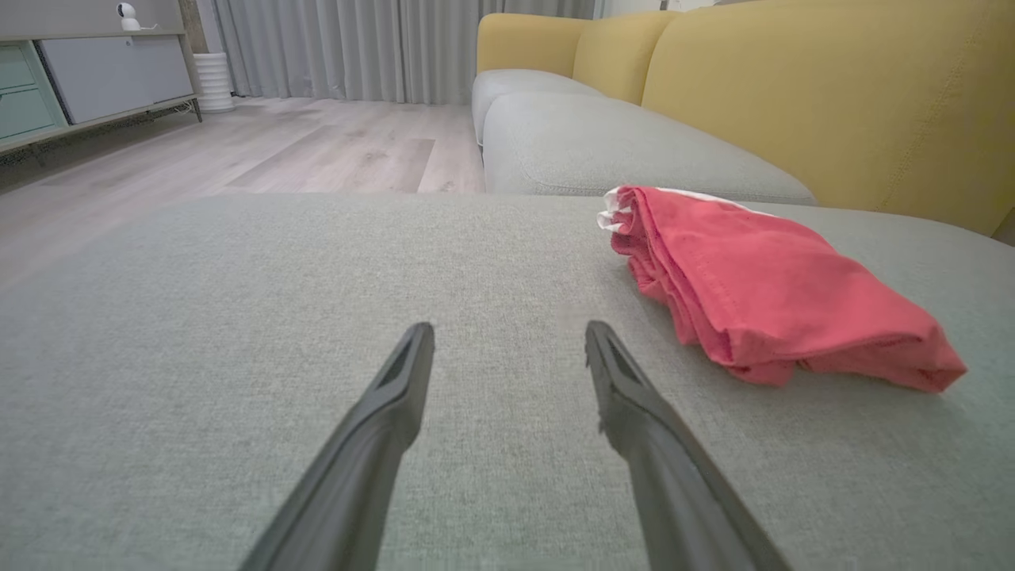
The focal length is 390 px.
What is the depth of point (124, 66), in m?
1.710
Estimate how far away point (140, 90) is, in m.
1.835
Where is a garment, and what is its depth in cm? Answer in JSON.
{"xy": [760, 285], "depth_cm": 18.8}
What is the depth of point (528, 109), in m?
1.082
